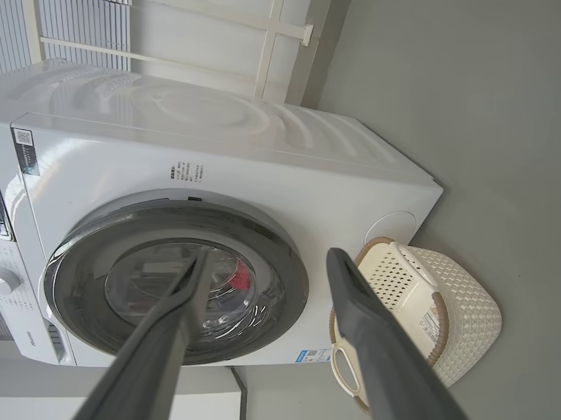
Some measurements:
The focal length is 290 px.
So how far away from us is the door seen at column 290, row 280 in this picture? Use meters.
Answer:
0.542 m
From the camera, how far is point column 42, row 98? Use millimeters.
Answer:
439 mm
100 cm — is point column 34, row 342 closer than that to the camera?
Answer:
yes
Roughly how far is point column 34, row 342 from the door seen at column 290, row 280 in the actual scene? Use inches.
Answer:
23.9 in
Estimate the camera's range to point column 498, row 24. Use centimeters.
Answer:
52.1 cm
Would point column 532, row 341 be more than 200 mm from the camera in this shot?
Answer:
yes
